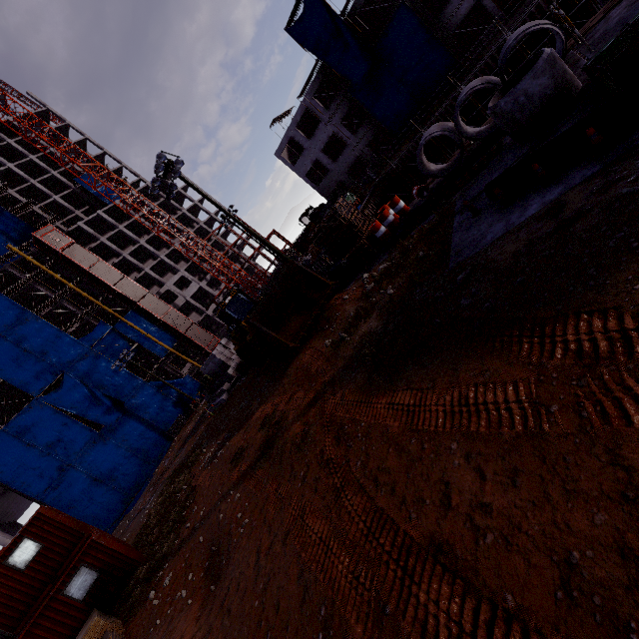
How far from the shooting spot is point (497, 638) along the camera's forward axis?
2680 mm

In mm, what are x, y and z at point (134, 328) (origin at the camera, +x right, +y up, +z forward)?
(-27155, -1391, 46844)

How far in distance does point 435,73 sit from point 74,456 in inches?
2189

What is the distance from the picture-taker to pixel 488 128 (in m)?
11.6

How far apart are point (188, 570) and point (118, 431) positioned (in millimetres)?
37936

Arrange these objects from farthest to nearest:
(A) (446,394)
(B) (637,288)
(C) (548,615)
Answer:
(A) (446,394), (B) (637,288), (C) (548,615)

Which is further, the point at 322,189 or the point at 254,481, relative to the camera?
the point at 322,189

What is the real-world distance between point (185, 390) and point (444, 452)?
4808cm

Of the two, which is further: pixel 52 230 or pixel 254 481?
pixel 52 230

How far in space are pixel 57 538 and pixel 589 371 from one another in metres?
21.3

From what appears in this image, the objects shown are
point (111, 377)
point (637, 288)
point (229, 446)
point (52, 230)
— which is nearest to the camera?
point (637, 288)

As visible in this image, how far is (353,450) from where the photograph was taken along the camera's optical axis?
20.3 ft

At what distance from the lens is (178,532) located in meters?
12.6

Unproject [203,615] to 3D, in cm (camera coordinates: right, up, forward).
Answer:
(-257, -654, 705)

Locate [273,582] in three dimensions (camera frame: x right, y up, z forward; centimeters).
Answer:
(-83, -471, 572)

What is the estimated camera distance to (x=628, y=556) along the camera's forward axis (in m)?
2.34

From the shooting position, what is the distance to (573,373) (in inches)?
139

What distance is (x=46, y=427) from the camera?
121 feet

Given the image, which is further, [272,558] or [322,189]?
[322,189]

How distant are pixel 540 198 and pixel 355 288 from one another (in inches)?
300

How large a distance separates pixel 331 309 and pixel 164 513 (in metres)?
14.2

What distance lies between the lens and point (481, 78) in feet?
35.8

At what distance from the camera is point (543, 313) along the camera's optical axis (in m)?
4.45
